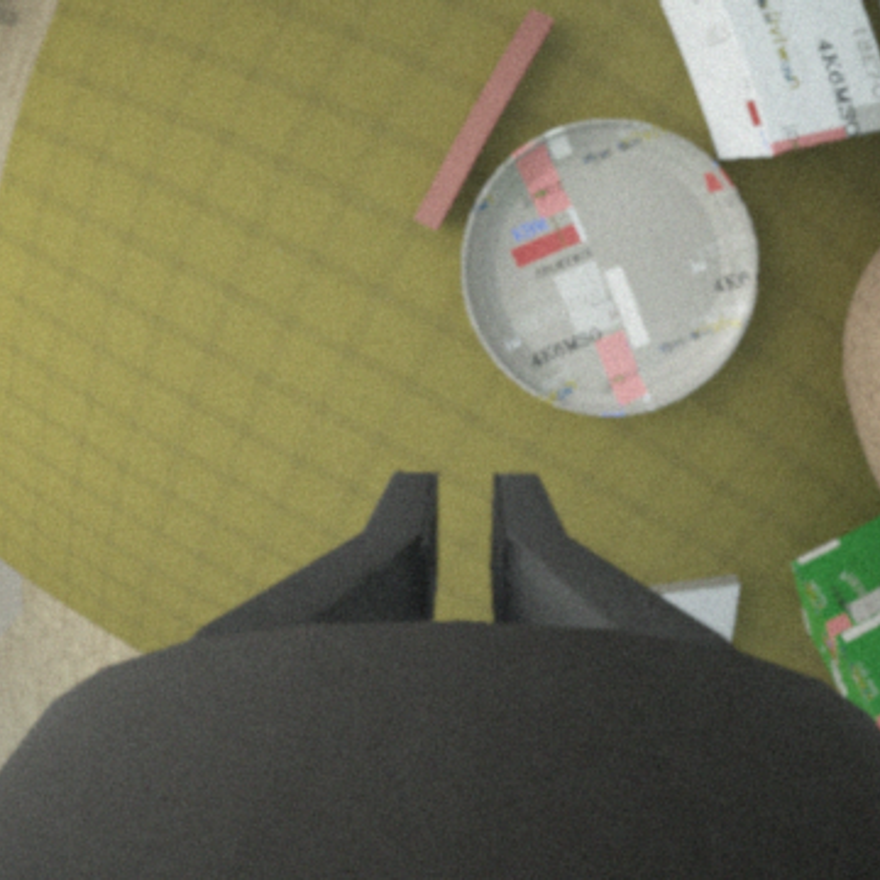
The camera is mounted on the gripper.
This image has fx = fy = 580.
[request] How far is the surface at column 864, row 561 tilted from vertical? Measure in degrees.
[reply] 0 degrees.
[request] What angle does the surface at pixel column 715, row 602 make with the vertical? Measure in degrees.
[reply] 89 degrees.
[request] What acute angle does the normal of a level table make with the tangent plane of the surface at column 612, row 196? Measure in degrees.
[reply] 90 degrees.
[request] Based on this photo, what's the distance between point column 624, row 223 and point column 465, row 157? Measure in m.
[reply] 0.075 m.
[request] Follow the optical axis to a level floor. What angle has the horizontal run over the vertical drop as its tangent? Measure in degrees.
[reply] 26 degrees.
